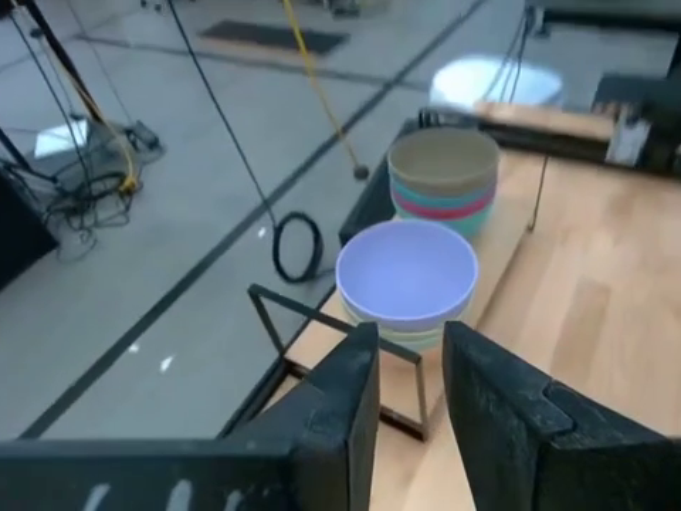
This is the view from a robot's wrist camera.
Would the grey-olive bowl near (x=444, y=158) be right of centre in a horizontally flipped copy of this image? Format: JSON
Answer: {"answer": "no"}
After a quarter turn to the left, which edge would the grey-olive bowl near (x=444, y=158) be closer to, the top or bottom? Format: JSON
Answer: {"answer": "top"}
